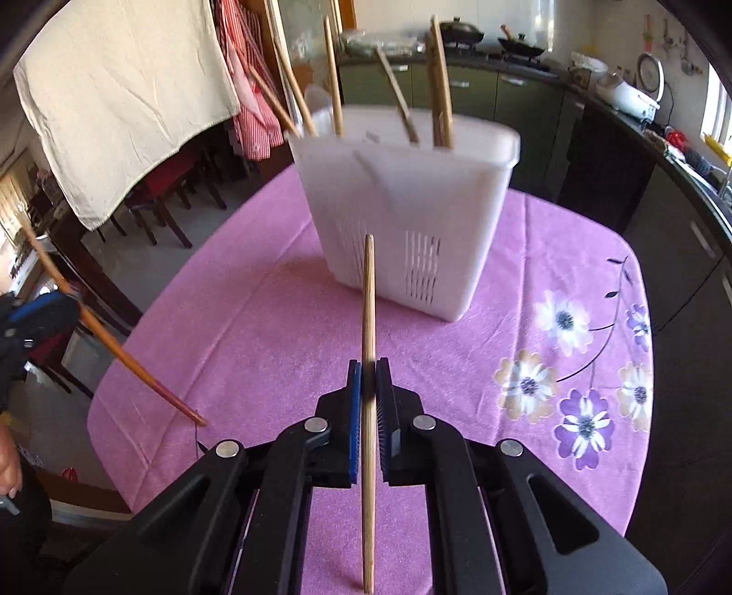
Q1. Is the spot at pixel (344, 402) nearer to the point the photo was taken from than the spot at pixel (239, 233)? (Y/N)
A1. Y.

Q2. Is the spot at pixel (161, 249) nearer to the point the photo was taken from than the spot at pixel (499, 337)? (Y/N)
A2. N.

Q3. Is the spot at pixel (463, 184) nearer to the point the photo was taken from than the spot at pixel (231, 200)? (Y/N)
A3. Y.

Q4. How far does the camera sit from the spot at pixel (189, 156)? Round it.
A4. ~135 centimetres.

